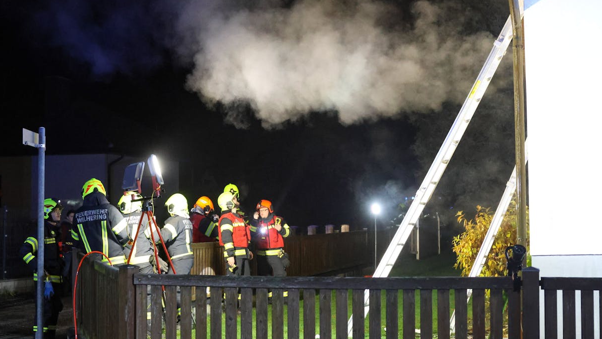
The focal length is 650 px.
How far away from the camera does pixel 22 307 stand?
1217 cm

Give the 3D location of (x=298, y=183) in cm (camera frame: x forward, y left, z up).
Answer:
(3905, 14, -82)

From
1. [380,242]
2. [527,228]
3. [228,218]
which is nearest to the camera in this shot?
[527,228]

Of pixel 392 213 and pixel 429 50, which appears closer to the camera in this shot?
pixel 429 50

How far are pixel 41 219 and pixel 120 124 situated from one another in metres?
25.5

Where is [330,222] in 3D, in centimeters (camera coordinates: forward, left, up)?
(3971, -183, -321)

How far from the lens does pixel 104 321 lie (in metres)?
5.58

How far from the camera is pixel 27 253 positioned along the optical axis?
8254 mm

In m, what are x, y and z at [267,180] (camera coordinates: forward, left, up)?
(37.07, 1.92, -0.61)

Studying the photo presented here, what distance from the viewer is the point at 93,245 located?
6868mm

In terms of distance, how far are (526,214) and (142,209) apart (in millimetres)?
4233

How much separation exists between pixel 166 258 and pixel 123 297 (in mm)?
5814

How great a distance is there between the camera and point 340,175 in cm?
4080

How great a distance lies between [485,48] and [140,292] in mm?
10371

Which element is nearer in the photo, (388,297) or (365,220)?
(388,297)

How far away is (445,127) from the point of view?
54.4 ft

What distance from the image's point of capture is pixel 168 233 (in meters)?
8.14

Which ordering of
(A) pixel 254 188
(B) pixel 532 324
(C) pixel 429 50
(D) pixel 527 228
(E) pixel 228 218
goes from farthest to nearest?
(A) pixel 254 188 > (C) pixel 429 50 > (E) pixel 228 218 > (D) pixel 527 228 > (B) pixel 532 324

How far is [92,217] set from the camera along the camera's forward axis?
682 centimetres

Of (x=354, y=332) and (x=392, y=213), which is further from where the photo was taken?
(x=392, y=213)

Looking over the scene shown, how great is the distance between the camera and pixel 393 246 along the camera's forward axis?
716 centimetres

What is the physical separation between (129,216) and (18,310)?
569 centimetres

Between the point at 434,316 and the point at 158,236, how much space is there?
422cm
